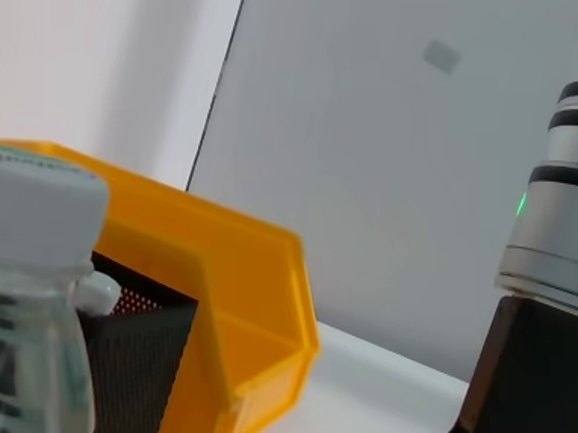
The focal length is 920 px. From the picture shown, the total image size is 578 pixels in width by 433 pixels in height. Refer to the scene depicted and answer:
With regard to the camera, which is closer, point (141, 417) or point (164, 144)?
point (141, 417)

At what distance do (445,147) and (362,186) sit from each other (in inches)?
3.23

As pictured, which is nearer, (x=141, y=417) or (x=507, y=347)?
(x=507, y=347)

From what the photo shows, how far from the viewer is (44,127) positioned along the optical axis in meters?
0.639

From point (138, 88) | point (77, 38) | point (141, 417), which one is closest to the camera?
point (141, 417)

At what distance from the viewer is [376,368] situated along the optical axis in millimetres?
760

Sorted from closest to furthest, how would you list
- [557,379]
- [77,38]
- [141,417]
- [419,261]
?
1. [557,379]
2. [141,417]
3. [77,38]
4. [419,261]

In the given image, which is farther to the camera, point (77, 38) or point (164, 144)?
point (164, 144)

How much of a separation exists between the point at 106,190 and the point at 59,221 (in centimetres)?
1.4

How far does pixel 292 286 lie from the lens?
1.756 feet

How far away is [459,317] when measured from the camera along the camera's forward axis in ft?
2.755

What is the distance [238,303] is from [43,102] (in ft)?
0.677

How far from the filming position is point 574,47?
0.789 m

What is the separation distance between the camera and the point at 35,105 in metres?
0.619

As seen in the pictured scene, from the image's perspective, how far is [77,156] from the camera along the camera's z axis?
22.99 inches

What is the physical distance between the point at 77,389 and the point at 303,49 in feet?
2.242

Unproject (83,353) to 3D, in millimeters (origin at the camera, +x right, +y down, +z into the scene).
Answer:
(-44, 29, 195)

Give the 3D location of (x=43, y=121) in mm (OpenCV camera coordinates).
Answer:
(-171, -66, 635)

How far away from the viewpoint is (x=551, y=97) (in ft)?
2.617

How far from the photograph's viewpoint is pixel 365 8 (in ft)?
2.718

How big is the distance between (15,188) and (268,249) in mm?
372

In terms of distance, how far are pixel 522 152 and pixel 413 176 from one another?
0.311ft

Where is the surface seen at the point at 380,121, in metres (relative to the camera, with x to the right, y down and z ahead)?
(0.082, -0.085, 0.837)
